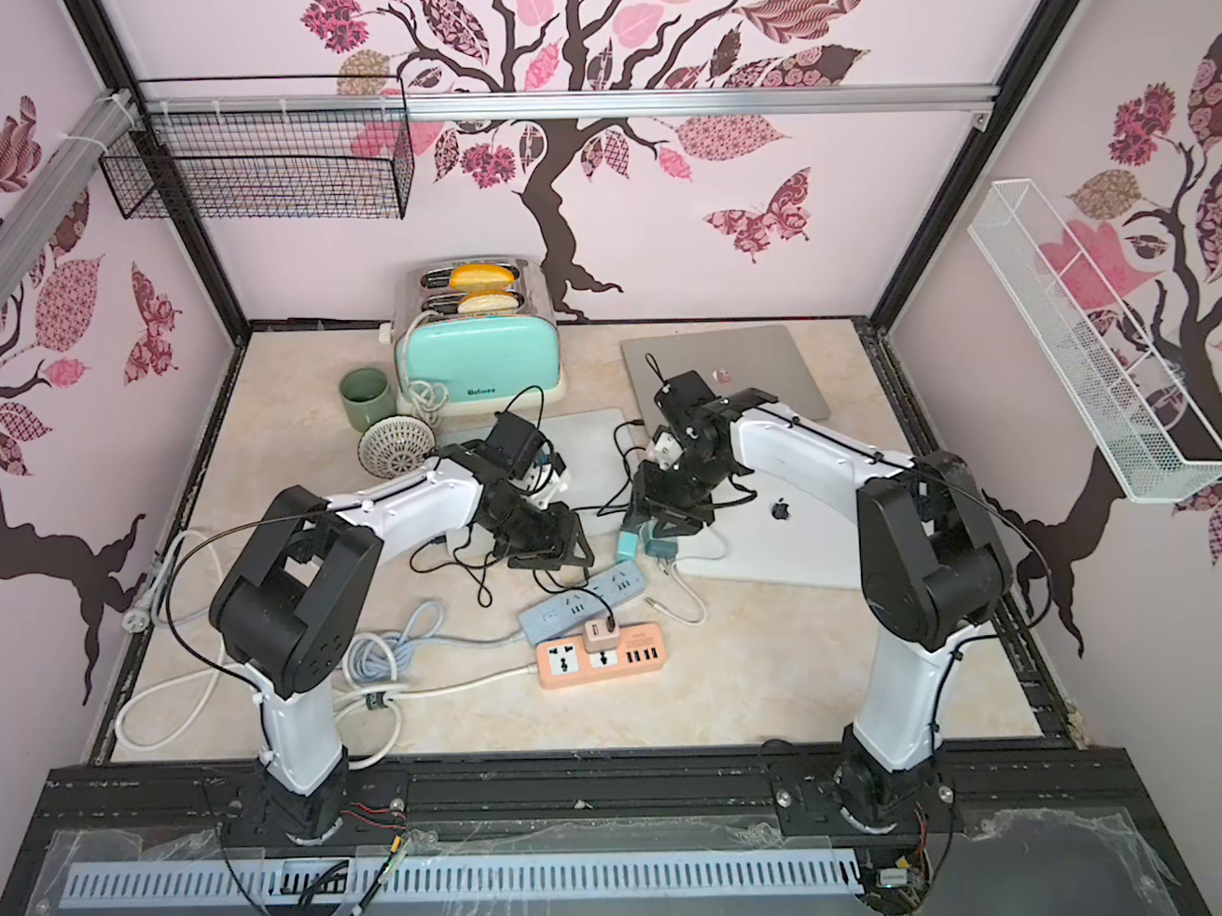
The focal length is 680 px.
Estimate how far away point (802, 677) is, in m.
0.844
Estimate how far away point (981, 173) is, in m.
1.009
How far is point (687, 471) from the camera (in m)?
0.816
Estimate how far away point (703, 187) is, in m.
1.073
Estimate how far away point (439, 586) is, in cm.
92.1
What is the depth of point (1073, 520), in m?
0.855
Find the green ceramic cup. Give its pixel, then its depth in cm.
(367, 396), 107.4 cm
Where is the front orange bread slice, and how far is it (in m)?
(477, 302), 0.998 m
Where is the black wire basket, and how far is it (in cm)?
(337, 142), 95.2 cm
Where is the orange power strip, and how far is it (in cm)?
(640, 649), 83.7 cm
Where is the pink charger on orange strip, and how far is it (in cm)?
(597, 638), 80.6 cm
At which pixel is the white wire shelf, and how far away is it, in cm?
(1052, 298), 87.3 cm
